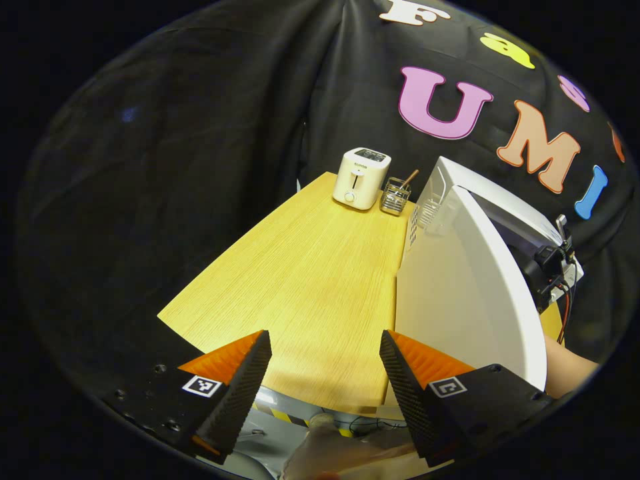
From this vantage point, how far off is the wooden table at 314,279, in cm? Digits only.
38.9

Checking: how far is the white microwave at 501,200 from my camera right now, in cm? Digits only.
29.5

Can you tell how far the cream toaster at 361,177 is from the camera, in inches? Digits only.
21.9

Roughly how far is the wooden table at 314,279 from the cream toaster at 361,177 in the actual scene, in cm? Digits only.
34.8

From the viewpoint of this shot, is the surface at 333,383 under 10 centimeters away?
no

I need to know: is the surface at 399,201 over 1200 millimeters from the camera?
no

